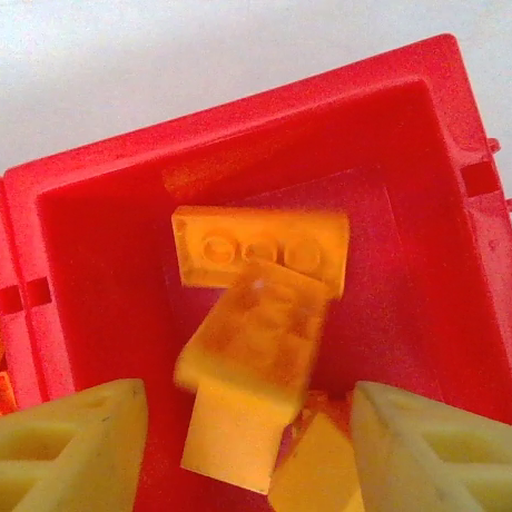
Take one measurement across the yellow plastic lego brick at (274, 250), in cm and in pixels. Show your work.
Actual span ≈ 5.9 cm
Edges: (176, 244), (346, 255)
Span in the image = sqrt((346 - 176)^2 + (255 - 244)^2) = 170 px
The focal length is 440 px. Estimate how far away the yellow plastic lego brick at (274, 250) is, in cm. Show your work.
Depth = focal length * actual span / span in the image = 440 * 5.9 / 170 = 15.3 cm
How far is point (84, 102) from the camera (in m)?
0.198
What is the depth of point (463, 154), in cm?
9.8
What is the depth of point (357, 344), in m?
0.173
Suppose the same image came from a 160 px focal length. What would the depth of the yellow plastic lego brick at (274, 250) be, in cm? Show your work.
Depth = focal length * actual span / span in the image = 160 * 5.9 / 170 = 5.6 cm
